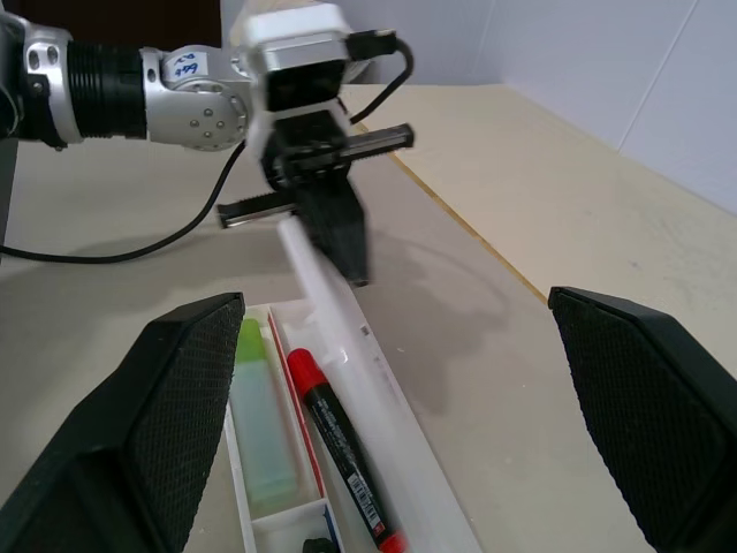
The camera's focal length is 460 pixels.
The nearer to the camera, of point <341, 191> and point <164, 434>, is point <164, 434>.
The scene depth at point <24, 166> is 413 millimetres.
The depth of point <652, 202> is 552 millimetres.
Relative to the camera, point <647, 444> sits at a depth of 70 millimetres.
Between point <119, 120> and point <654, 182>, the one closer to the camera is point <119, 120>.
